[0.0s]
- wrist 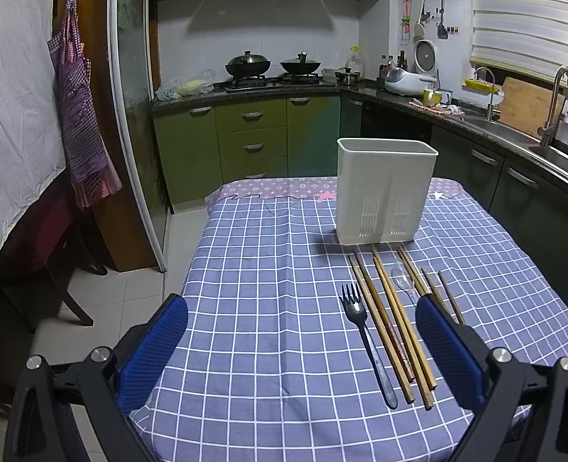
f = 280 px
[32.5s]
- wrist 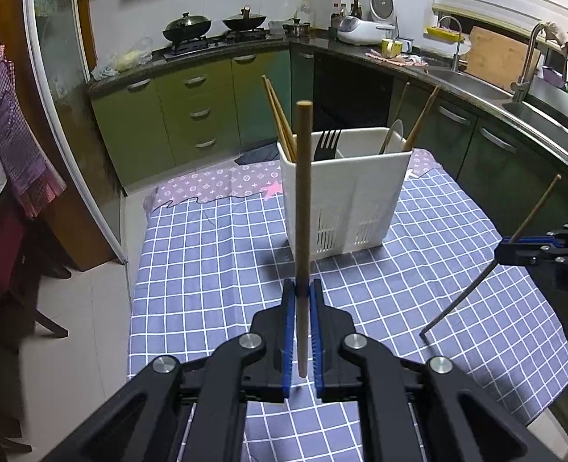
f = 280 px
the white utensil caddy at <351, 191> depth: 0.29 m
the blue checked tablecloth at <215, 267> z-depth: 0.37 m
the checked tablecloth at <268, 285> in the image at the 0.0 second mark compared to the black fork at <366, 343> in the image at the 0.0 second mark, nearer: the black fork
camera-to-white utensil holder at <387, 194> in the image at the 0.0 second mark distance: 0.37 m
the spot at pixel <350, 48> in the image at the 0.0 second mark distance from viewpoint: 2.00 m
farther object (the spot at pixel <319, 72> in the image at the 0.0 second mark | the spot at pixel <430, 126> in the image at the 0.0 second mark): the spot at pixel <319, 72> in the image at the 0.0 second mark
